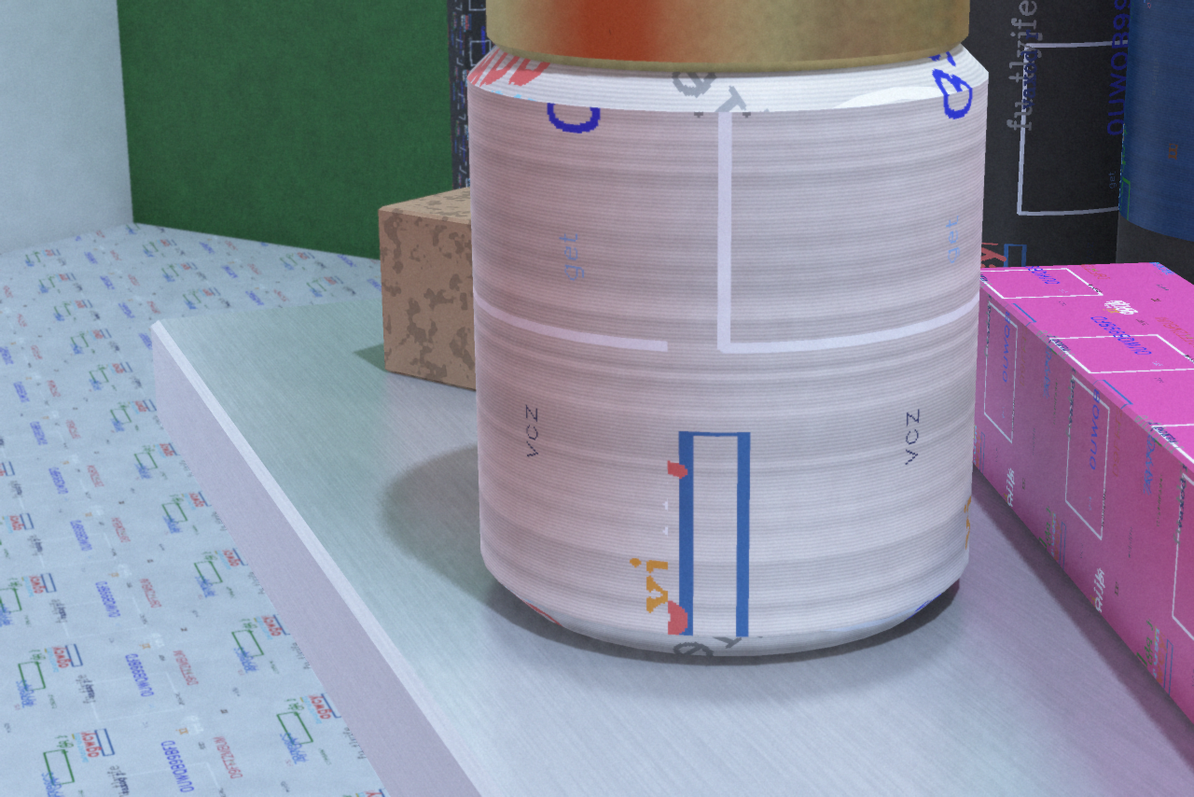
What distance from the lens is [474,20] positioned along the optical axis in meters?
2.153

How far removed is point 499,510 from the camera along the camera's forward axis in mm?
367

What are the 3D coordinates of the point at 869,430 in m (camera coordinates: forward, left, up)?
(0.343, -0.044, -0.005)

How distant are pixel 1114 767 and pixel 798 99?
11.1 cm

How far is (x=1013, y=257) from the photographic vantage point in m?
0.547

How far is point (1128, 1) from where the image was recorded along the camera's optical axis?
0.532m

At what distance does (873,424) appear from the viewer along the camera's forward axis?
0.343 metres

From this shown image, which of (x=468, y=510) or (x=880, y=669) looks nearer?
(x=880, y=669)

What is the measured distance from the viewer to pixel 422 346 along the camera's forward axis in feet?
1.689

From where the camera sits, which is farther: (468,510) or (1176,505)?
(468,510)

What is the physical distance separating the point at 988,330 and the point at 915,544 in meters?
0.091

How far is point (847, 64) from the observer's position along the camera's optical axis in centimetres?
32.9

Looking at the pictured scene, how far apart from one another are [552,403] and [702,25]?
0.067 meters

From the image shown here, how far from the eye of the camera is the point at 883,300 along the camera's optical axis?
0.338 m

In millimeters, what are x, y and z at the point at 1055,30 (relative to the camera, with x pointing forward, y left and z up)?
(529, -115, 92)

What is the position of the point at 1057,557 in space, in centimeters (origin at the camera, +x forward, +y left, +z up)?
(39.2, -8.5, -2.9)

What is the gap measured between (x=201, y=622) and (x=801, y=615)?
86.06 inches

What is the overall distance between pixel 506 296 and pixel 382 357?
0.190m

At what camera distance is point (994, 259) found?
54.8 centimetres

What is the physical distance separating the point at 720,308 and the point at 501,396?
0.048 meters
